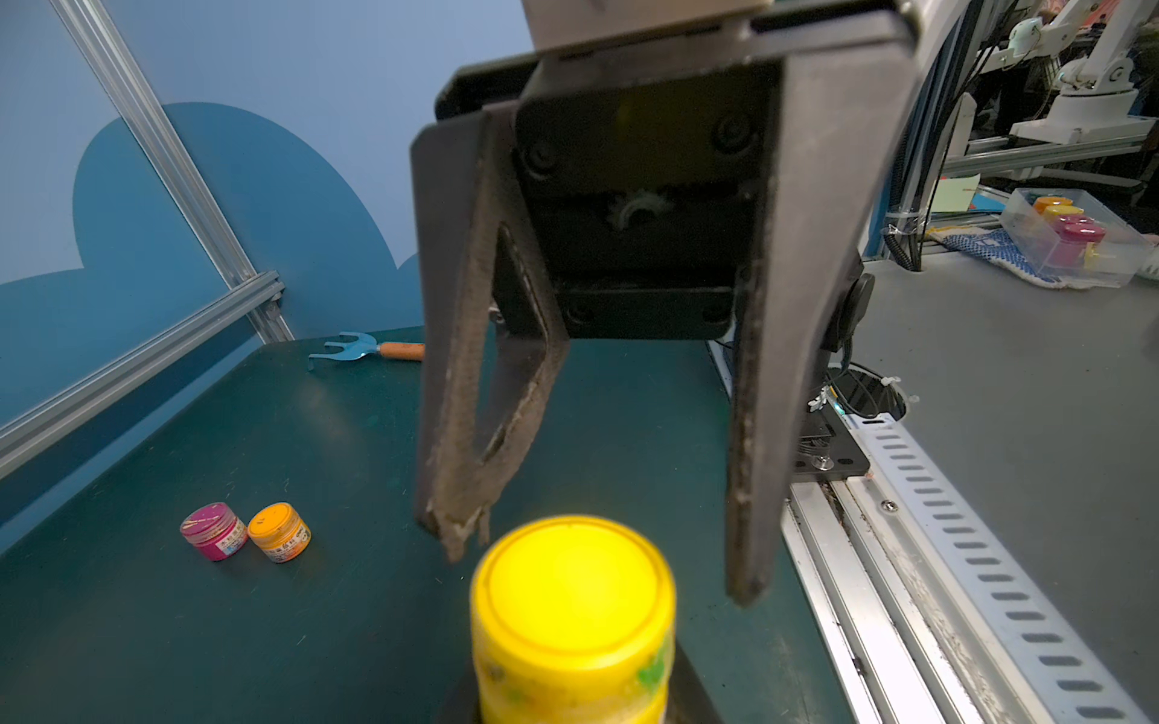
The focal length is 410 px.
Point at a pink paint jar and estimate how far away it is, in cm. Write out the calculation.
Location: (211, 529)
Endpoints: (196, 511), (233, 552)
Size in the image = sqrt((233 - 196)**2 + (552 - 511)**2) = 55 px
Actual size ~ 4.3 cm
Distance from the camera = focal length * actual size / size in the image = 410 * 4.3 / 55 = 32.1 cm
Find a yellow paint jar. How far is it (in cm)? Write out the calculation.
Location: (573, 586)
Endpoints: (471, 619), (673, 619)
Size in the image = 673 - 471 = 202 px
Actual size ~ 3.1 cm
Distance from the camera = focal length * actual size / size in the image = 410 * 3.1 / 202 = 6.3 cm
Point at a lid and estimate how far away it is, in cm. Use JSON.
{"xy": [271, 523], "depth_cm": 31.2}
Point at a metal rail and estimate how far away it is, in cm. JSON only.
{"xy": [187, 338], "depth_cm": 52.0}
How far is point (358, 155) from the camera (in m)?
0.537
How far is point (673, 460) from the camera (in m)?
0.357
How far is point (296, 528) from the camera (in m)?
0.323
